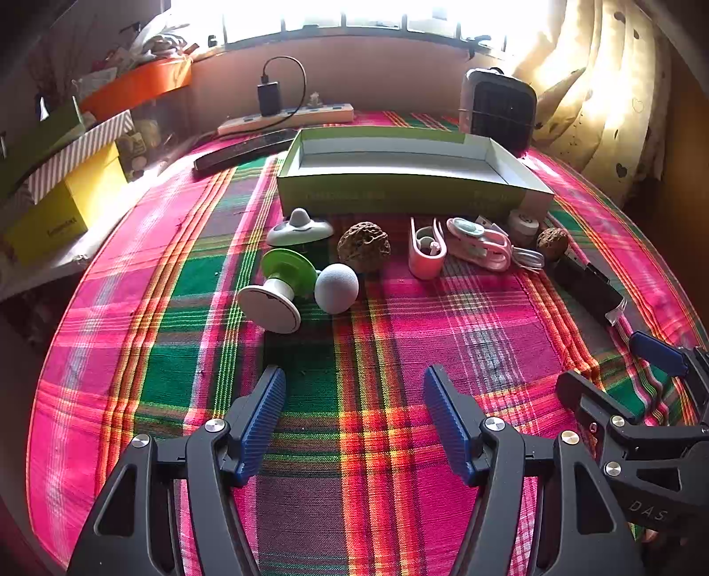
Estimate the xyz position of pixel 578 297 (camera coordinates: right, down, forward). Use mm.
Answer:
(165, -3, 151)

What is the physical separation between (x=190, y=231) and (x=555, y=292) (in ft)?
0.982

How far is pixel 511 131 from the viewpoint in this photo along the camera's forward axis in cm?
29.0

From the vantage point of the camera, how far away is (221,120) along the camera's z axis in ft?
1.646

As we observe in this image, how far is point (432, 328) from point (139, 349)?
177 millimetres

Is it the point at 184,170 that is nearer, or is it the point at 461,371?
the point at 461,371

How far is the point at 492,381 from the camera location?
0.120 metres

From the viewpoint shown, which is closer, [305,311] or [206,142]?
[305,311]

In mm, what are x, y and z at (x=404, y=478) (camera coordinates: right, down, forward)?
(21, 73, 93)

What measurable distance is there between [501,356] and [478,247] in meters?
0.074

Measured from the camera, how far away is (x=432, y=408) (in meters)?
0.103

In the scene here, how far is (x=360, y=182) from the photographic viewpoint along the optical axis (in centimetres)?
18.5

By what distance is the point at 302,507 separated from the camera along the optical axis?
86mm

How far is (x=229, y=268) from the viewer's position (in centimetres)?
17.2

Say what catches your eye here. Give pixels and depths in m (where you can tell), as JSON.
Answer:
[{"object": "open green-and-white box", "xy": [399, 186], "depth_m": 0.188}, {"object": "white-grey gadget", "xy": [301, 228], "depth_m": 0.162}, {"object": "green-and-white spool toy", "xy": [277, 290], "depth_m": 0.125}, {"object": "black flashlight", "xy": [584, 283], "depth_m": 0.143}, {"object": "grey ball", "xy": [336, 288], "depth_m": 0.139}, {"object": "white cable", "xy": [529, 258]}]

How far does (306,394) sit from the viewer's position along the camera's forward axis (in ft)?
0.391

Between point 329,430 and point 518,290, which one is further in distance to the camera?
point 518,290

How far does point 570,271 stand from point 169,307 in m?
0.281
